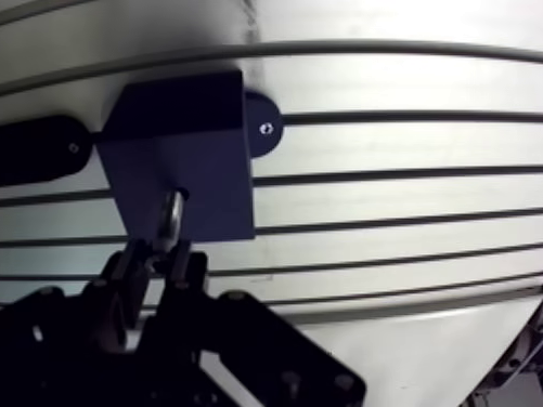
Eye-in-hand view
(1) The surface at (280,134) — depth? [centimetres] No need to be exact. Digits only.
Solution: 26
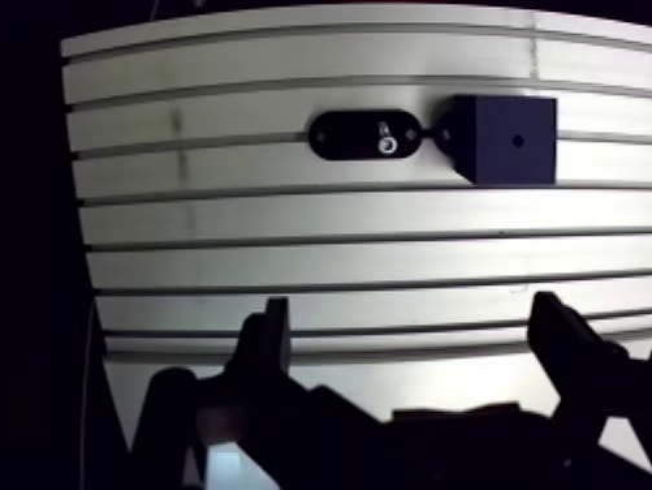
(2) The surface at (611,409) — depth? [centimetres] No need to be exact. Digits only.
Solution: 9
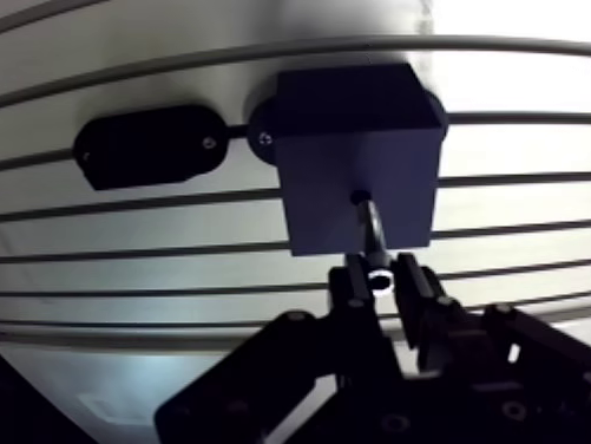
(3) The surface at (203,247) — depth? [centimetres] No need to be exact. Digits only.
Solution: 35
